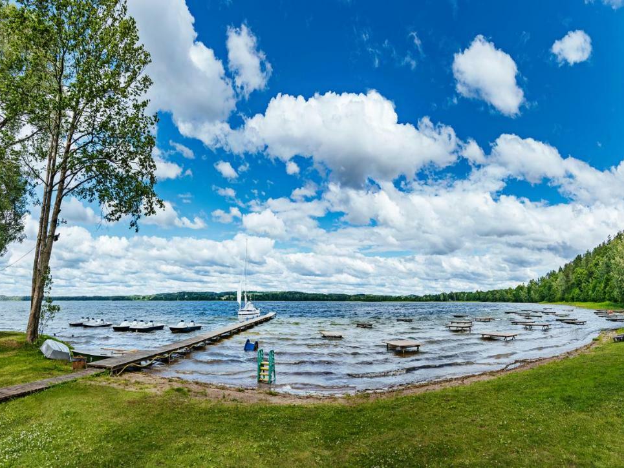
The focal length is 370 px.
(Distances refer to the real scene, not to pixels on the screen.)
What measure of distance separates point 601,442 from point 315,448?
7.75 metres

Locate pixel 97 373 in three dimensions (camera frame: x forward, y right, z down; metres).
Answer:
(19.44, -10.93, 7.18)

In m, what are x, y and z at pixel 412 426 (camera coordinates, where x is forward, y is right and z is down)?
(11.57, 3.27, 6.19)

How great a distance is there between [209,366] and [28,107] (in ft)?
66.4

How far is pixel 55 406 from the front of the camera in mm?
13037

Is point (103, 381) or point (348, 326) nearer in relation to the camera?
point (103, 381)

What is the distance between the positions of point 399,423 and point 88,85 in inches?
910

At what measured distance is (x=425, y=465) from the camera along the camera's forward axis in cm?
871

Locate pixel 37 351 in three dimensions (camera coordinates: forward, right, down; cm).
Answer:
(2189, -1563, 675)

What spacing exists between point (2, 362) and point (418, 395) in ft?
69.3

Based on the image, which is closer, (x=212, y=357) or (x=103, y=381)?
(x=103, y=381)

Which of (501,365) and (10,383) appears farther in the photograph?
(501,365)

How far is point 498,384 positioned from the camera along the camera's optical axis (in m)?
17.1

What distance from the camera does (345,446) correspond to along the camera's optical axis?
1020 centimetres

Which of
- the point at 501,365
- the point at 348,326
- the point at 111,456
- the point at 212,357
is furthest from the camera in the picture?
the point at 348,326

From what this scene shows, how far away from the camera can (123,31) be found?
72.6ft

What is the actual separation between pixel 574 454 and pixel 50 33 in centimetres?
2877

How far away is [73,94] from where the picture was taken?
20.9 m

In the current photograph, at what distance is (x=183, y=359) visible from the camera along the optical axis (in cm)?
3167

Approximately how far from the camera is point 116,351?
29.9 meters

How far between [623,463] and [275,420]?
9717mm

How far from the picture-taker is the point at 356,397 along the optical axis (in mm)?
17404

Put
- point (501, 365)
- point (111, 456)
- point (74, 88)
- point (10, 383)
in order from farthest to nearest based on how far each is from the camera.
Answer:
point (501, 365) > point (74, 88) > point (10, 383) > point (111, 456)
